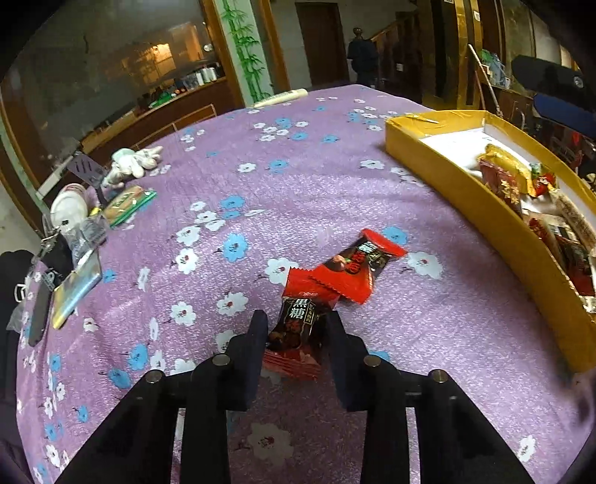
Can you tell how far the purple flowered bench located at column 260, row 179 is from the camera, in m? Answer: 0.236 m.
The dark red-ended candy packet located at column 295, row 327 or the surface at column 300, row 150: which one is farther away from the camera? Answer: The surface at column 300, row 150.
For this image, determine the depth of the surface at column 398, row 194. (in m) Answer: 0.184 m.
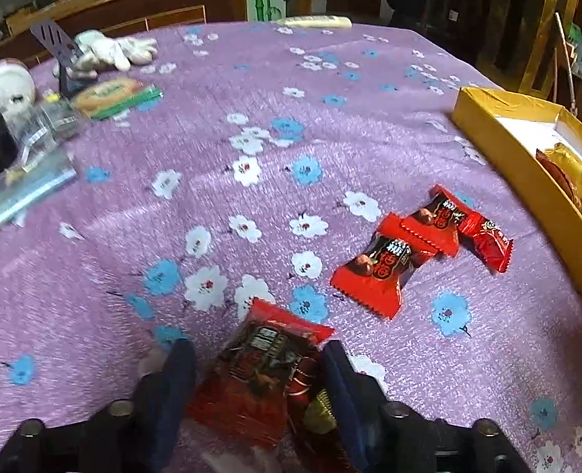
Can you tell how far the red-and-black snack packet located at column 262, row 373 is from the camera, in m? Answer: 0.107 m.
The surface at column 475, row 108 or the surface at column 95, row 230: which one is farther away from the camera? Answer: The surface at column 475, row 108.
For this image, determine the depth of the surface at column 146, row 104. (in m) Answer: 0.280 m.
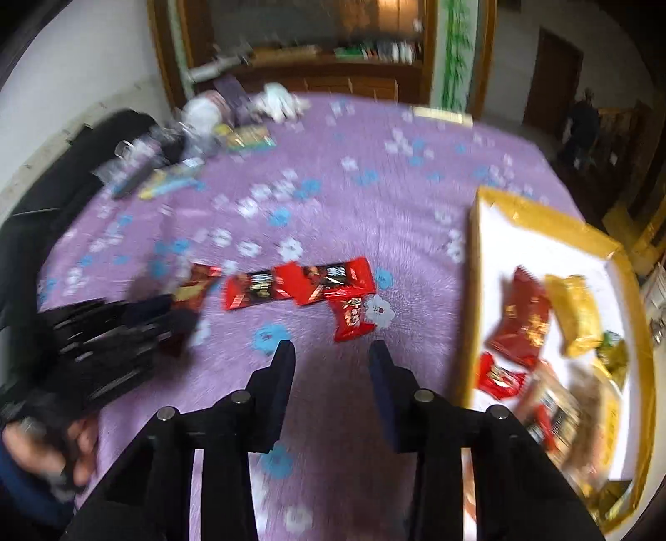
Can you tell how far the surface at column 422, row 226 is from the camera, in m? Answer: 0.244 m.
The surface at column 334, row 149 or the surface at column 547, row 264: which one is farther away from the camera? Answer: The surface at column 334, row 149.
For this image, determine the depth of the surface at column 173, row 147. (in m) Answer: 0.340 m.
